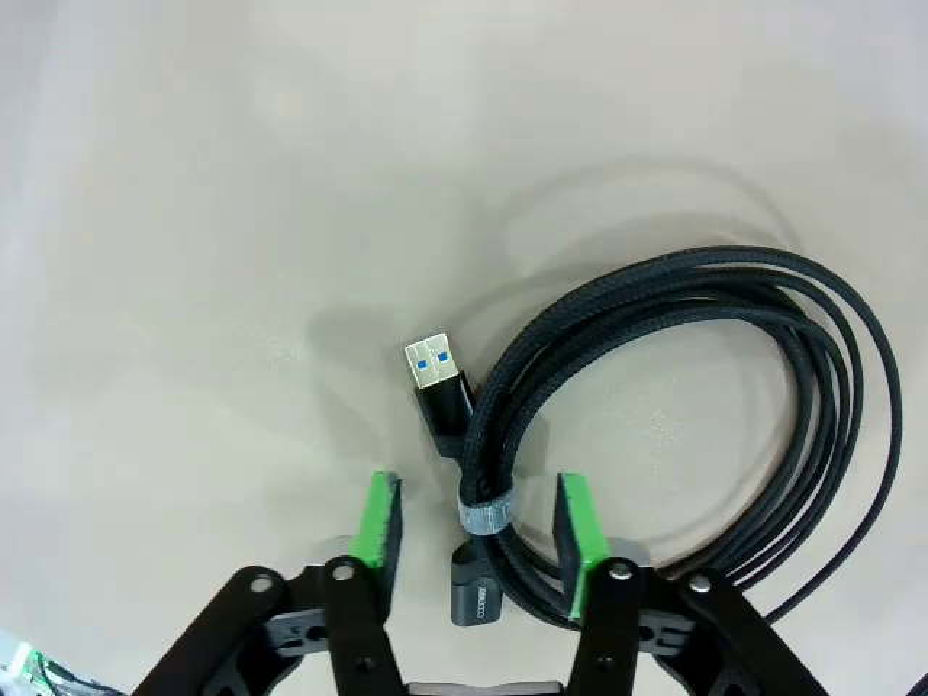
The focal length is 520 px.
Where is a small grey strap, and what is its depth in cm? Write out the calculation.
Location: (486, 515)
Endpoints: (460, 518), (512, 509)
Size in pixels = √((512 - 460)² + (518 - 509)²) = 53 px
True size ≈ 1.5 cm
Distance = focal length · true size / size in pixels = 520 · 1.5 / 53 = 14.7 cm
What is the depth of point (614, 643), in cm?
7.8
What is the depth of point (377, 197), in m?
0.126
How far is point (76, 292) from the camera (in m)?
0.129
